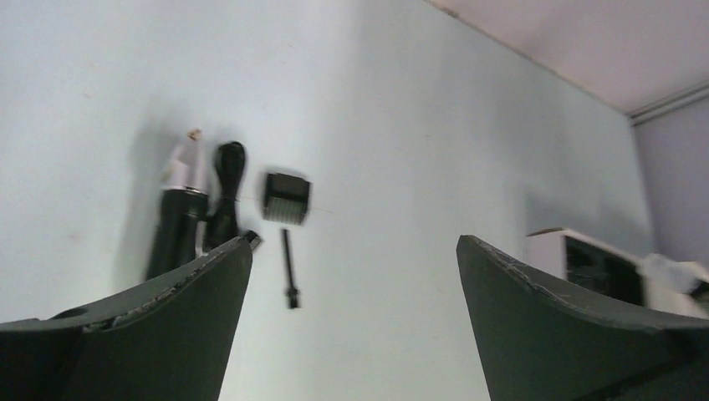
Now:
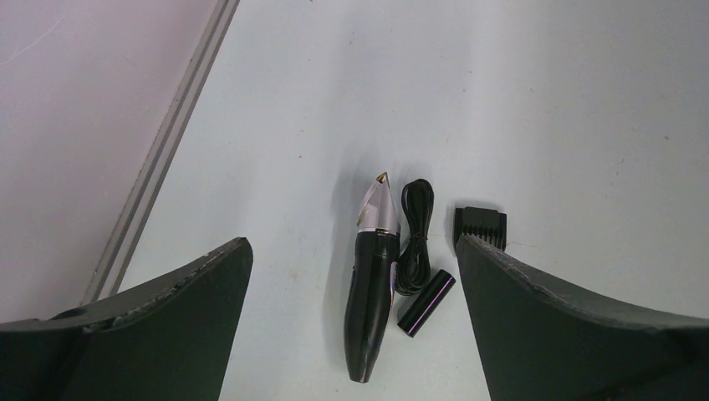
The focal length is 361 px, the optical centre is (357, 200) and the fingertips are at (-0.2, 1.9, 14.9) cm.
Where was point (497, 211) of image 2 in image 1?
[304, 180]
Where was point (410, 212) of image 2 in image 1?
[222, 173]
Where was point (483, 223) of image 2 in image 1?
[292, 189]
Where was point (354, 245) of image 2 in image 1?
[157, 203]
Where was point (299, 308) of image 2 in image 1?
[80, 273]
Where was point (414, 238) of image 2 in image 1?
[224, 199]
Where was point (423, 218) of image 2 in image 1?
[235, 180]
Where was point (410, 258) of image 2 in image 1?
[217, 218]
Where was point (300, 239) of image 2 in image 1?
[83, 193]
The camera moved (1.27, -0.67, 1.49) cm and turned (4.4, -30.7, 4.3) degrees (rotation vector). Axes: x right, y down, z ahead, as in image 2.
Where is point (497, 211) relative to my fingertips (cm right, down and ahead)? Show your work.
Match in image 1: (304, 180)
Lens distortion: small
With the camera's turn undone = (304, 180) rotated by (-4.4, 30.7, -4.3) degrees = (505, 205)
Parallax in x = 505 - 497 = 8 px, too small to triangulate
Depth ≈ 34.7 cm
Right of the camera ≈ 13.6 cm
Down from the camera ≈ 1.0 cm
From the fingertips = (right, down, depth) - fingertips = (13.6, 1.0, 34.7) - (-0.2, 1.9, 14.9) = (13.8, -0.9, 19.8) cm
Is that point where the fingertips would close? no
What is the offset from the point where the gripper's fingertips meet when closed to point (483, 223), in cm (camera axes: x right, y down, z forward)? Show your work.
Match in image 1: (292, 189)
Lens distortion: small
With the camera's turn undone = (292, 189) rotated by (-4.4, 30.7, -4.3) degrees = (492, 215)
Parallax in x = 492 - 483 = 9 px, too small to triangulate
Depth ≈ 34.3 cm
Right of the camera = (x - centre x) · depth / focal length = (483 - 357) · 34.3 / 361 = 12.0 cm
Down from the camera = (y - centre y) · depth / focal length = (223 - 200) · 34.3 / 361 = 2.2 cm
From the fingertips = (right, down, depth) - fingertips = (12.0, 2.2, 34.3) - (-0.2, 1.9, 14.9) = (12.2, 0.3, 19.4) cm
Is that point where the fingertips would close? no
